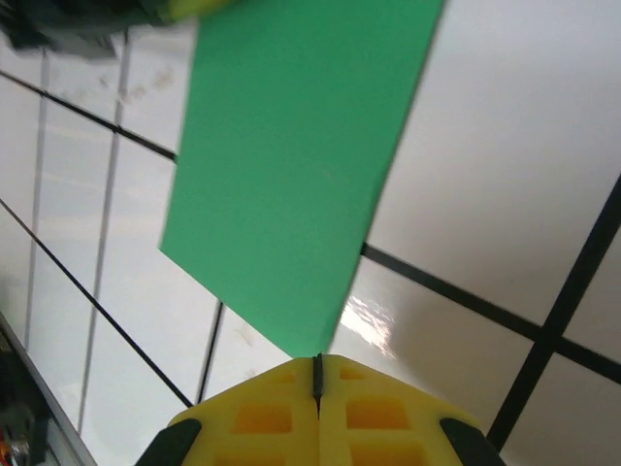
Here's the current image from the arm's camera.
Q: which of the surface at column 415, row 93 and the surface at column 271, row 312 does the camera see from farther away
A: The surface at column 271, row 312
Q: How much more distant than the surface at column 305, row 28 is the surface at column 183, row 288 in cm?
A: Roughly 4.7 centimetres
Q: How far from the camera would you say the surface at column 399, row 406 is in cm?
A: Roughly 6.9 centimetres
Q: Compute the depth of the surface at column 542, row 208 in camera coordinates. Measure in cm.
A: Roughly 8.3 centimetres
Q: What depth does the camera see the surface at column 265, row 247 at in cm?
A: Roughly 13.4 centimetres
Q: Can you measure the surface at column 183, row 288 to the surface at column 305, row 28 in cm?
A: Roughly 11.2 centimetres
